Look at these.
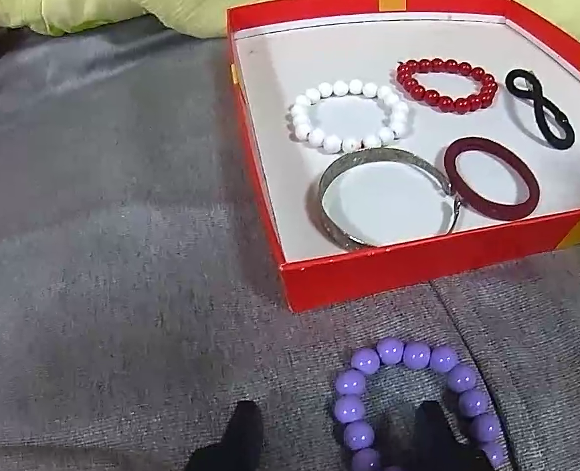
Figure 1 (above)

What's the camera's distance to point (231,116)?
24.1cm
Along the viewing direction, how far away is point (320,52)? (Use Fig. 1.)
27.9cm
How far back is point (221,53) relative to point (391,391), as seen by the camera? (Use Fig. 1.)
18.9cm
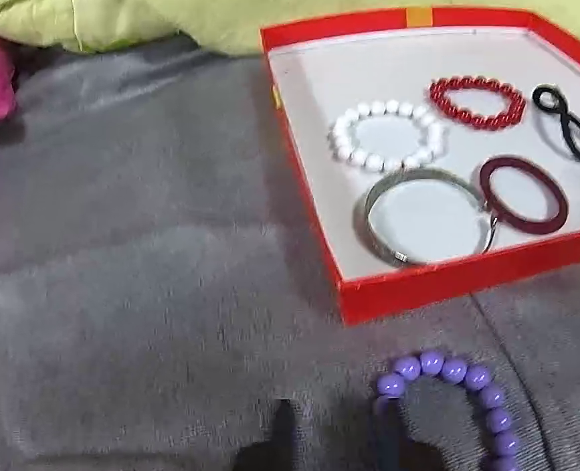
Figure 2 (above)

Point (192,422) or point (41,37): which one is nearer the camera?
point (192,422)
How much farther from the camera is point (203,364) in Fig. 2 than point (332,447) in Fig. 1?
4.0cm
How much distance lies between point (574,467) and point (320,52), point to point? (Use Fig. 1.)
28.8cm
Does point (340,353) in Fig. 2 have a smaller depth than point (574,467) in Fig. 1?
no
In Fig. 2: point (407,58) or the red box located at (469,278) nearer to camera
the red box located at (469,278)
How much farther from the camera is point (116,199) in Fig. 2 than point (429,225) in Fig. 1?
6.7cm
